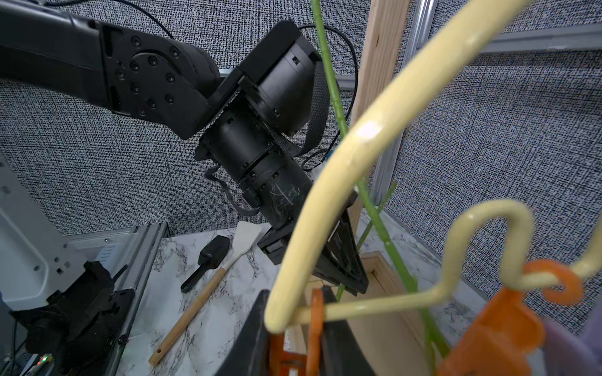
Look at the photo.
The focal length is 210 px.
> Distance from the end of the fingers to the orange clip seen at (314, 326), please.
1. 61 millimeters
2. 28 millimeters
2.
